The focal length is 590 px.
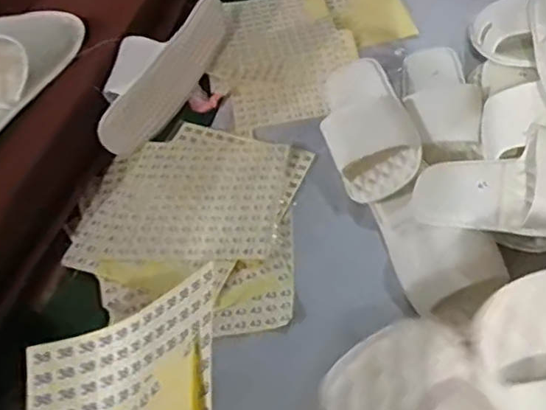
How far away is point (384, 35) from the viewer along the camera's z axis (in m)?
0.829

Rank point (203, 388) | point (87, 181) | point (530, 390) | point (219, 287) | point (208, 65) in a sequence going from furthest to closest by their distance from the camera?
point (208, 65) → point (87, 181) → point (219, 287) → point (203, 388) → point (530, 390)

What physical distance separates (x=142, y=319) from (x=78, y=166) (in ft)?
0.909

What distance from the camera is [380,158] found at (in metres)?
0.653

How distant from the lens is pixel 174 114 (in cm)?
76.7

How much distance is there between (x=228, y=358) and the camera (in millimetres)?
564

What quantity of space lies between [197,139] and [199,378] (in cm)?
41.4

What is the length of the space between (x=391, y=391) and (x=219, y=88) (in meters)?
0.507

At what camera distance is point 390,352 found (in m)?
0.363

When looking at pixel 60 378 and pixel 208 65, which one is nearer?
pixel 60 378

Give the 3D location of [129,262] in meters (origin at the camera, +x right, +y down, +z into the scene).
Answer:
(-0.137, 0.054, 0.658)

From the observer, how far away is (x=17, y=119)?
2.135 feet

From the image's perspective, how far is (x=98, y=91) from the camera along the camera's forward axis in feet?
2.275

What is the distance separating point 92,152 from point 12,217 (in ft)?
0.354

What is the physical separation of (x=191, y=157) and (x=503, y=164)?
0.361m

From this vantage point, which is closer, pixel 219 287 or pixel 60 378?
pixel 60 378

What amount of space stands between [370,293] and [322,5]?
503 mm

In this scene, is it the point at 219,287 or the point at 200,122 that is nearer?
the point at 219,287

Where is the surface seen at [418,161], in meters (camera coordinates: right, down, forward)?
(0.160, -0.047, 0.628)

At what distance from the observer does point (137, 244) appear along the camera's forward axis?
0.666m

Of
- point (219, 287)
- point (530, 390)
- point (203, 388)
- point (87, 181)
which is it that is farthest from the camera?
point (87, 181)

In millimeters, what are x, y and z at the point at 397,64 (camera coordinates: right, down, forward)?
(173, -196, 793)

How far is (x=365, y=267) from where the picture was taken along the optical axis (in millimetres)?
598
